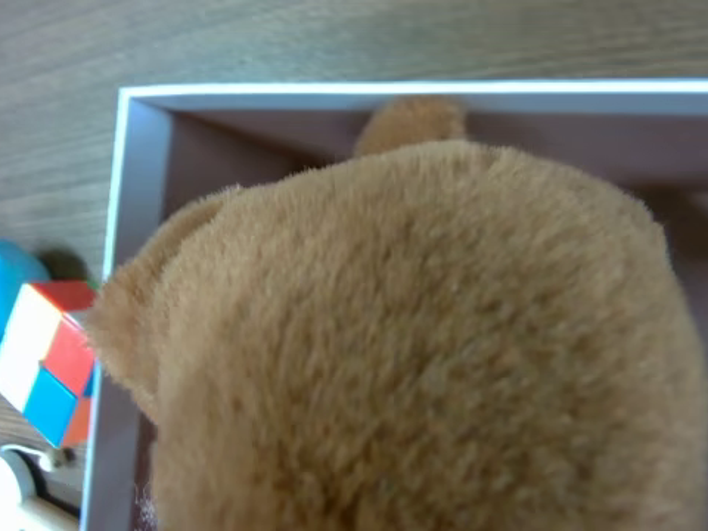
How distant is the spot at pixel x=486, y=198 from the spot at pixel x=53, y=123, in centimetres? A rough figure will do. 29 cm
Guess how far the spot at pixel x=53, y=123 is from the lens. I need it in centimetres. A rough figure will do. 27 cm
How much distance separates the camera from the spot at pixel x=73, y=65, in centimetres? A rough figure will do. 27 cm
Estimate the camera's range to the spot at pixel x=167, y=316. I need it in centimetres. A rough figure will do. 7 cm
What's the distance to the spot at pixel x=539, y=322 from the camera position, in centimetres? A rough figure will do. 5 cm
Could you estimate how far the spot at pixel x=130, y=139 is from the camera, in centimetres? A rough figure will do. 12 cm
Work out whether the spot at pixel x=123, y=472 or the spot at pixel x=486, y=198 is the more distant one. The spot at pixel x=123, y=472
